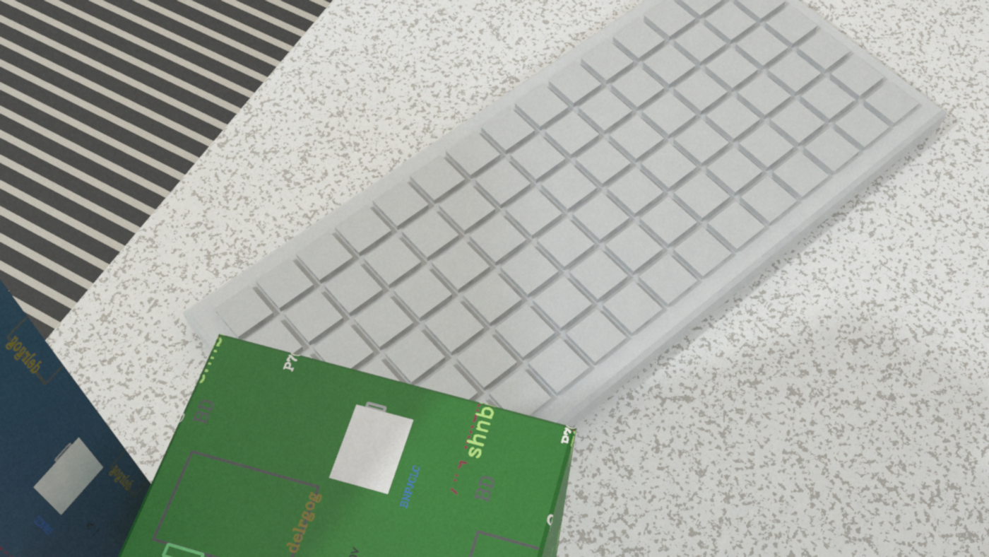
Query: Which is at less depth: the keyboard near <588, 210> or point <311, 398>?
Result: Point <311, 398>
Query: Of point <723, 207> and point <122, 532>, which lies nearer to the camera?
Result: Point <122, 532>
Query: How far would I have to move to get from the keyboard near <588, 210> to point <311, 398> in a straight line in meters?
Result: About 0.261 m
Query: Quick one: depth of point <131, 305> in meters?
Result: About 0.465 m
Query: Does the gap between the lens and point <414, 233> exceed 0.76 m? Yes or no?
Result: No
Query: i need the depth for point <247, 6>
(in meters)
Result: About 1.665 m
